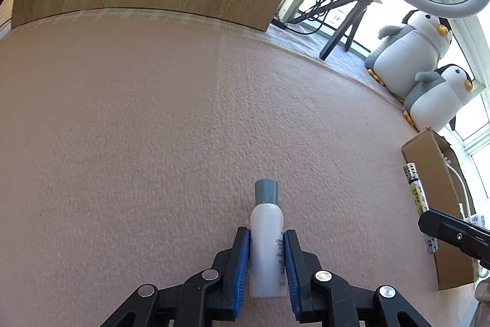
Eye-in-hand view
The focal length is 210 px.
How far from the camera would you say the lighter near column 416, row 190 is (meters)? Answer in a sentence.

From the lens, the lighter near column 416, row 190 is about 0.150 m away.

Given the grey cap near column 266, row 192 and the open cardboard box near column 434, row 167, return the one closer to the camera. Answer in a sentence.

Comparing the grey cap near column 266, row 192 with the open cardboard box near column 434, row 167, the nearer to the camera is the grey cap.

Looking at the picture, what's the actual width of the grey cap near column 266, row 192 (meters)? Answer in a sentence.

From the image, the width of the grey cap near column 266, row 192 is estimated at 0.014 m.

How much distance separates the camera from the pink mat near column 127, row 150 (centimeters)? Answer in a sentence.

The z-distance from the camera to the pink mat near column 127, row 150 is 12.3 cm.

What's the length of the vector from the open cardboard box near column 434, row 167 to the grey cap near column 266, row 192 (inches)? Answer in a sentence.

A string stretched from the open cardboard box near column 434, row 167 to the grey cap near column 266, row 192 would measure 11.2 in.

